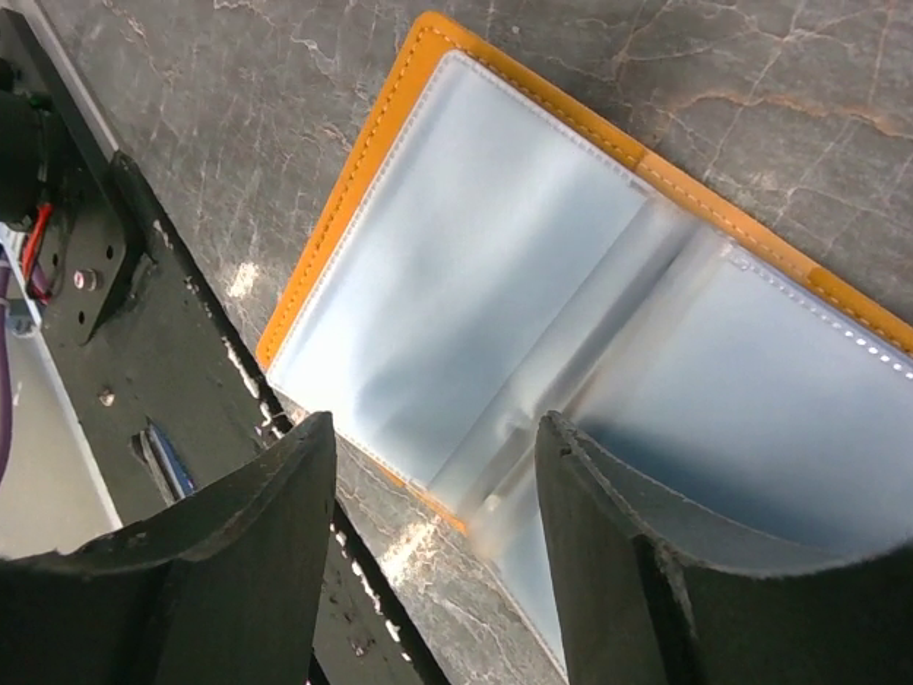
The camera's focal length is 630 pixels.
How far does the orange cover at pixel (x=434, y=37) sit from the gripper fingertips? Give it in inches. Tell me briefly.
3.8 inches away.
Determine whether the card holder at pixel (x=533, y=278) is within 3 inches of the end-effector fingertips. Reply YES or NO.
YES.
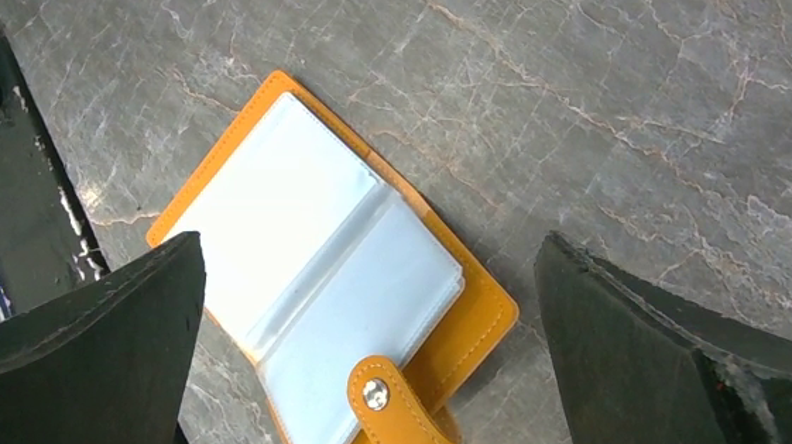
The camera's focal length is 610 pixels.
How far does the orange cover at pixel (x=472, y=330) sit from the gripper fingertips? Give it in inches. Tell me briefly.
2.5 inches away.
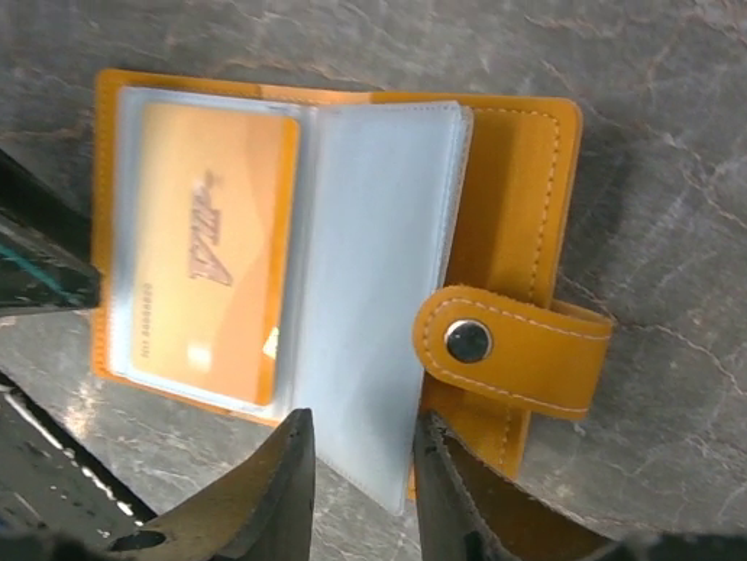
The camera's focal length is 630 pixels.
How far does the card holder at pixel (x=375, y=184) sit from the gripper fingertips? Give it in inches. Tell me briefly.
2.3 inches away.
